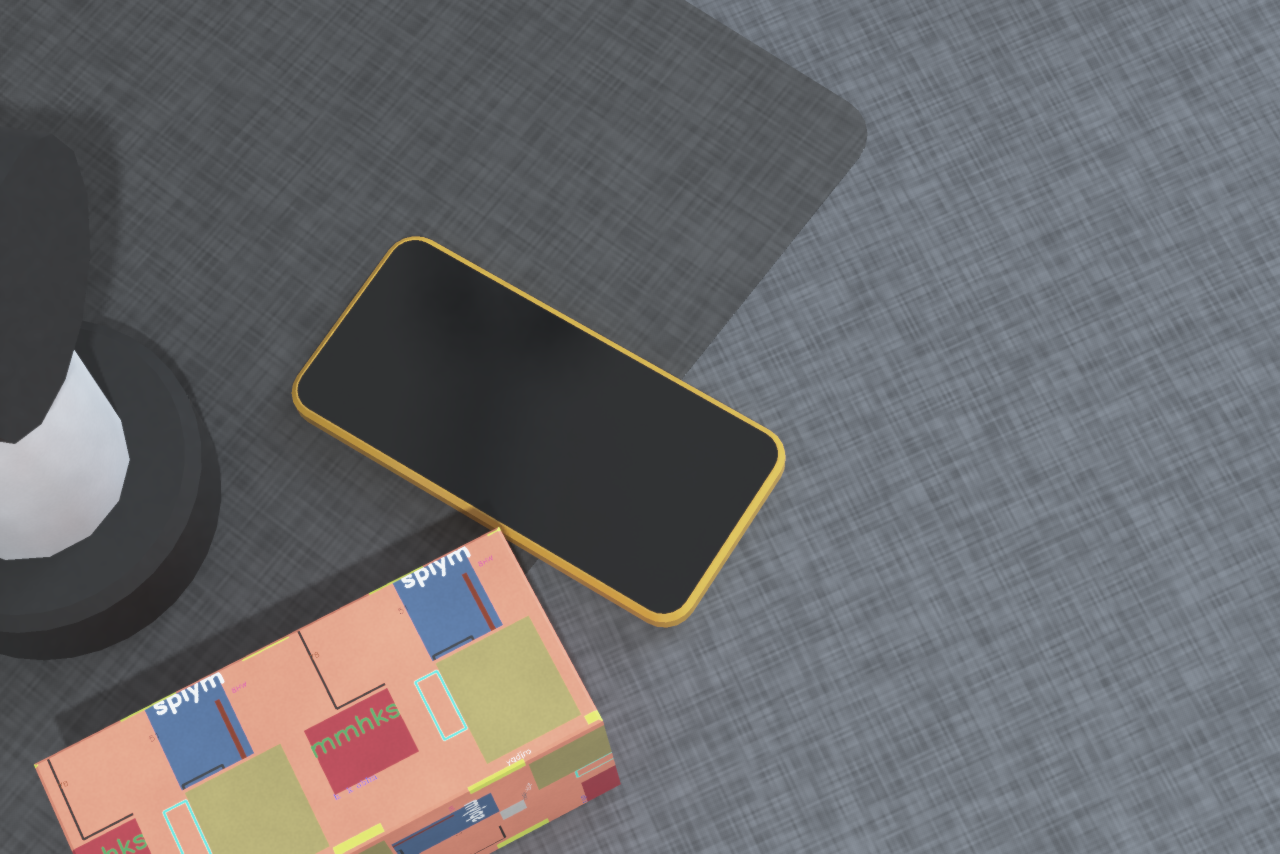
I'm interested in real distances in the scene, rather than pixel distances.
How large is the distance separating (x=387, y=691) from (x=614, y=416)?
0.13 metres

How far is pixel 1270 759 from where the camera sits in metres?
0.73

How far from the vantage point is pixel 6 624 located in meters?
0.73

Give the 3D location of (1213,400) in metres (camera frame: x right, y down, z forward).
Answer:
(0.171, -0.008, 0.773)

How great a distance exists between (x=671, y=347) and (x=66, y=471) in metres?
0.19

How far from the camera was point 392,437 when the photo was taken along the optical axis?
77.6 cm

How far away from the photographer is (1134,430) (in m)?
0.77

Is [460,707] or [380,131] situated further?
[380,131]

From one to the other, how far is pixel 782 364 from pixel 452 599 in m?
0.15

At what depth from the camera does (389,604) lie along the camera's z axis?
69.2 centimetres

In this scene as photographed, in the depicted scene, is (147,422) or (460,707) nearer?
(460,707)

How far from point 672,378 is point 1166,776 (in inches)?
7.30

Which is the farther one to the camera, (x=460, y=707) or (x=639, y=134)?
(x=639, y=134)

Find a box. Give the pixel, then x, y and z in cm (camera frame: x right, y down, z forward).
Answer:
(356, 733), at (-7.4, 8.0, 67.9)

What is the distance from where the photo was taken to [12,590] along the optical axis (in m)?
0.74

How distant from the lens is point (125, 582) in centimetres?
73.7

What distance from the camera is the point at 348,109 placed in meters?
0.83

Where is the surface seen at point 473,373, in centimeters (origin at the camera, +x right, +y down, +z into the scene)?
(-5.0, -1.6, 78.2)
